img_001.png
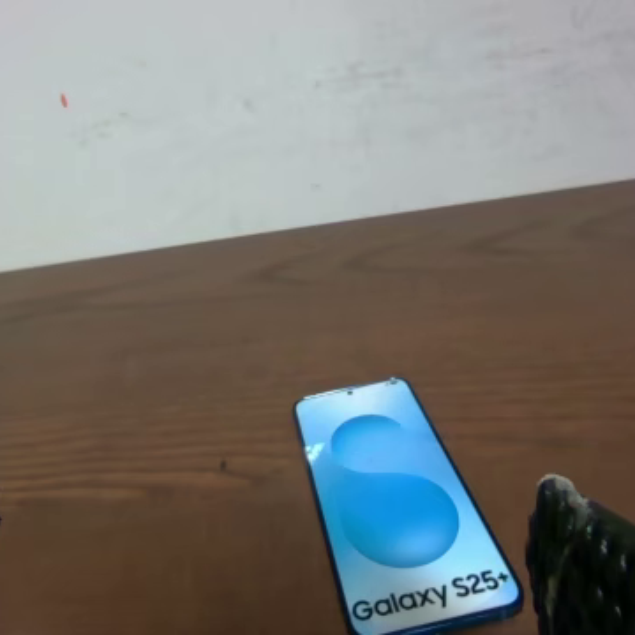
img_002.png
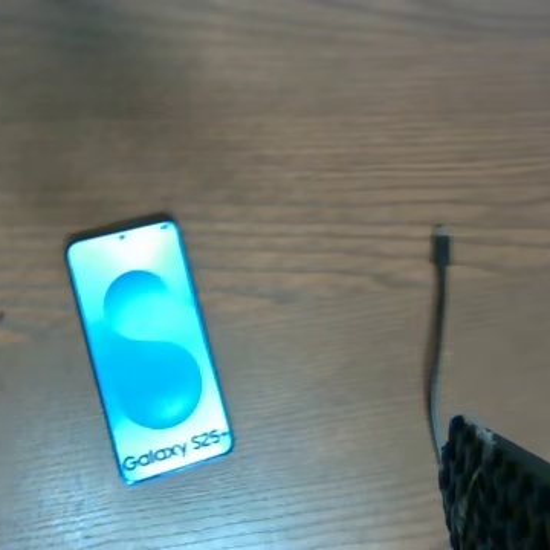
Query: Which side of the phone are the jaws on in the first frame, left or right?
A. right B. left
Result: B
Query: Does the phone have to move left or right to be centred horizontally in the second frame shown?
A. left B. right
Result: B
